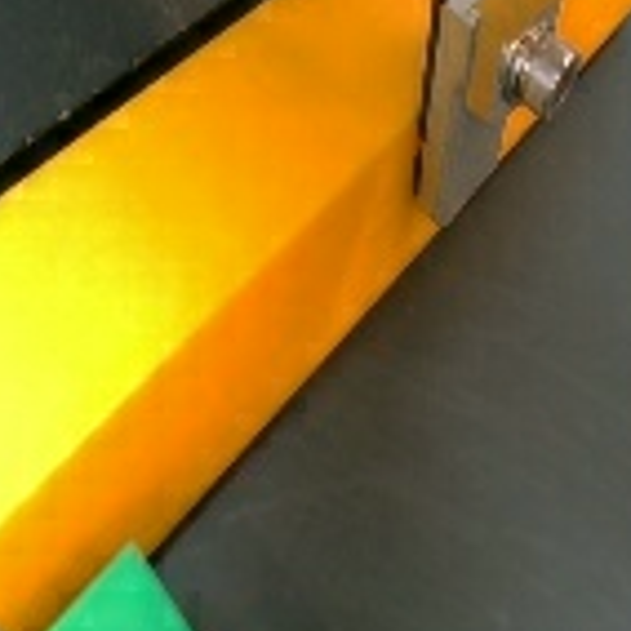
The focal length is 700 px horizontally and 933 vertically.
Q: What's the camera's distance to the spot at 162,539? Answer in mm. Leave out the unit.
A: 125
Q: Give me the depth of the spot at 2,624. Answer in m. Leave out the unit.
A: 0.098
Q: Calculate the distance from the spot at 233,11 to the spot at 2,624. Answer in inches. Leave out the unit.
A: 5.5
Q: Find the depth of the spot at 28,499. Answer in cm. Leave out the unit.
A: 9.0
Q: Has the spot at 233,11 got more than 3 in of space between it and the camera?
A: yes
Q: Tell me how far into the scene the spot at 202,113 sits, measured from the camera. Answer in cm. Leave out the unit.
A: 12.0
